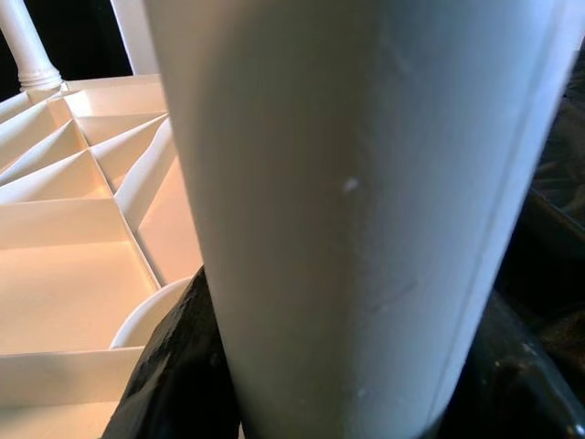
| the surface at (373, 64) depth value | 4 cm |
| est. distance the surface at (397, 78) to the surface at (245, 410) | 6 cm |
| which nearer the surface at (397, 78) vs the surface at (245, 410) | the surface at (397, 78) |
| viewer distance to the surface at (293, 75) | 4 cm |
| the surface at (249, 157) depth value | 5 cm |
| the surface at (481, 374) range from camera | 6 cm |
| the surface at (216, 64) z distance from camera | 5 cm |
